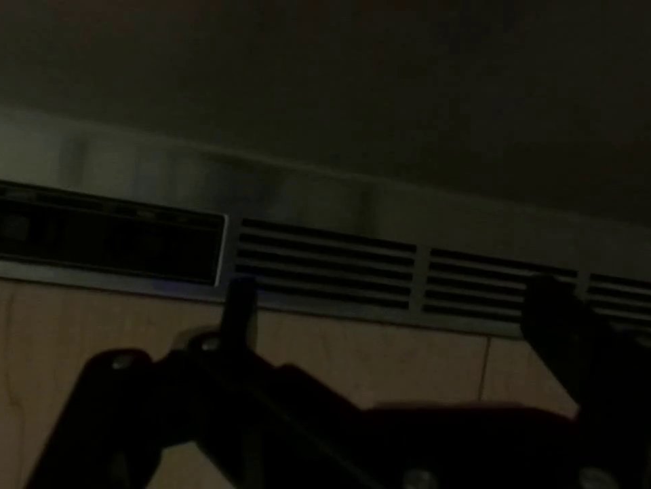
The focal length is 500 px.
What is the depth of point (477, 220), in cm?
23.4
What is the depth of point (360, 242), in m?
0.222
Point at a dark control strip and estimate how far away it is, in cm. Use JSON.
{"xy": [67, 231], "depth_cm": 19.5}
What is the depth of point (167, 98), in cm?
17.2
